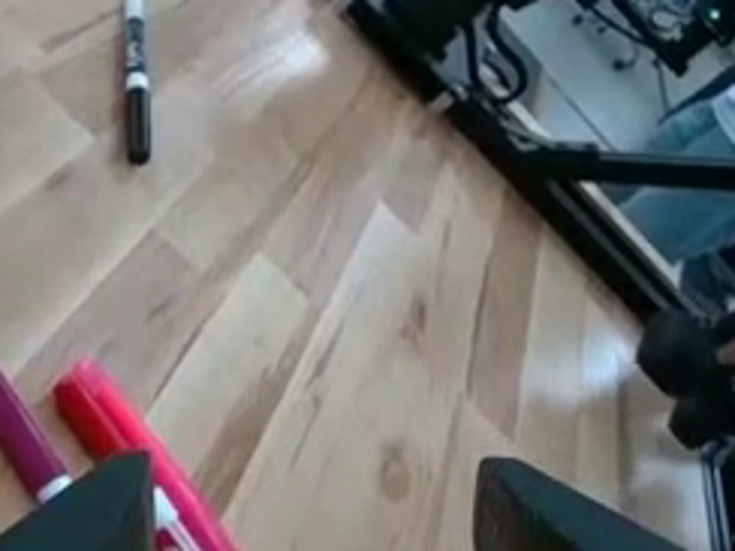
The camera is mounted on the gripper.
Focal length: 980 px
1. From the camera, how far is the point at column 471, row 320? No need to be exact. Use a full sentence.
The image puts the point at column 471, row 320 at a depth of 0.62m.
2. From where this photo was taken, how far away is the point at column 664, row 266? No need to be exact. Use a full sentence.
The estimated depth of the point at column 664, row 266 from the camera is 0.96m.
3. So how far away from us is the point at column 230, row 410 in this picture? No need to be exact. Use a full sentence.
The camera sees the point at column 230, row 410 at a depth of 0.39m.
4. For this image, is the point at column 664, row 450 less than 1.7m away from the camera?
Yes.
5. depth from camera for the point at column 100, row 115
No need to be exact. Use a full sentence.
The distance between the camera and the point at column 100, row 115 comes out to 0.45m.
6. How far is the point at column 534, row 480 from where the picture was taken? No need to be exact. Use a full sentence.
The point at column 534, row 480 appears at a camera distance of 0.10m.
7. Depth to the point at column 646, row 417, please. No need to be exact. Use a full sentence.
The scene depth at the point at column 646, row 417 is 0.75m.
